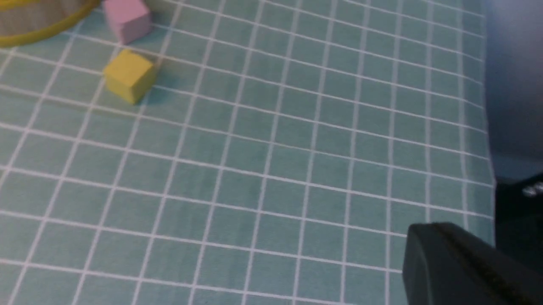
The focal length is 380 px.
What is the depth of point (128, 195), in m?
0.37
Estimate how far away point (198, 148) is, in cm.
40.6
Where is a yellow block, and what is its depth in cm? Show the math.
Position in the image: (129, 72)
Edges: (117, 94), (141, 56)
Span in the image = sqrt((141 - 117)**2 + (94 - 56)**2) = 45 px
Real span ~ 4.7 cm
Distance = focal length * real span / span in the image = 380 * 4.7 / 45 = 39.7 cm
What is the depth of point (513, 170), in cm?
94.4
